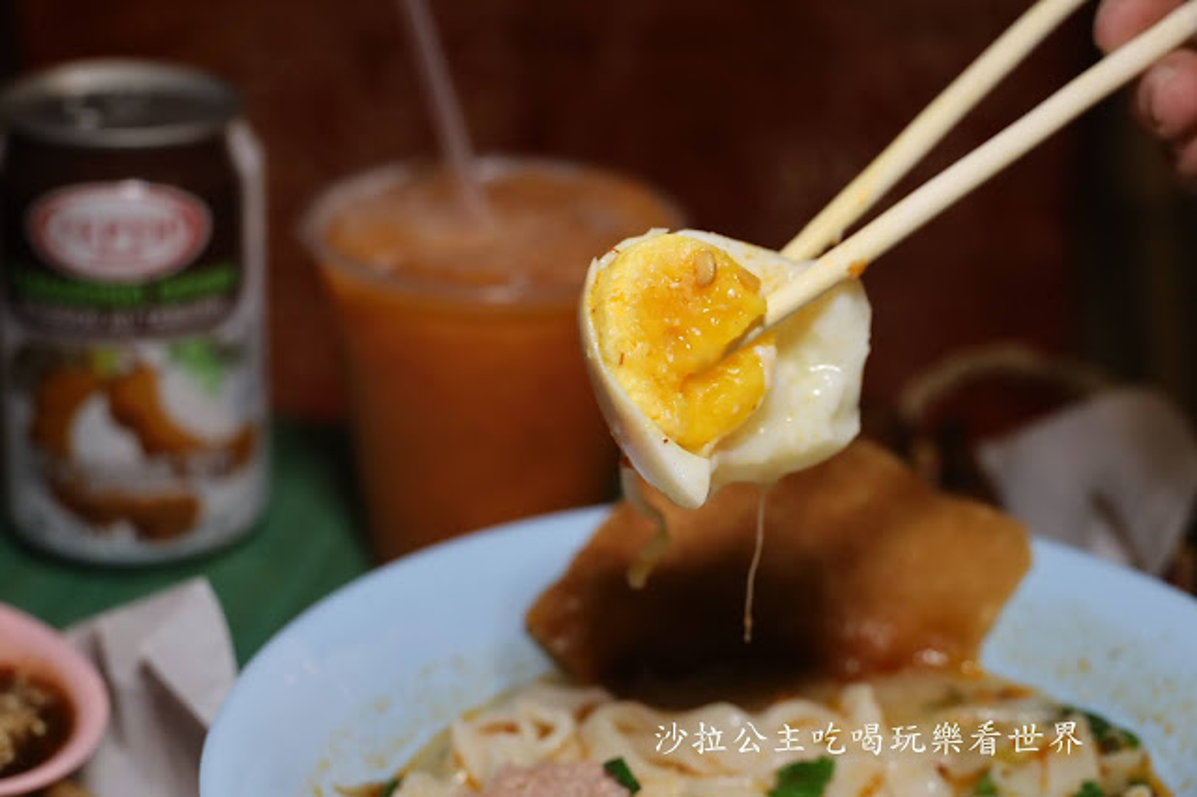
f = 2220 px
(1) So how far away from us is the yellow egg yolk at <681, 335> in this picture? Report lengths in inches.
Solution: It's 14.2 inches away.
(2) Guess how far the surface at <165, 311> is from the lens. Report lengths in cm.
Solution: I'd estimate 47.8 centimeters.
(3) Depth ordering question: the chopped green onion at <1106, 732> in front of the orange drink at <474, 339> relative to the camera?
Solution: Yep.
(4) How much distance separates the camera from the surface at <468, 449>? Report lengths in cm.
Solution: Somewhere near 50.0 centimeters.
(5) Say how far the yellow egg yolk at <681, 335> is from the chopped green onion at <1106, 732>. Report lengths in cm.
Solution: Close to 12.2 centimeters.
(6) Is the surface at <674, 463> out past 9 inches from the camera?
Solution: Yep.
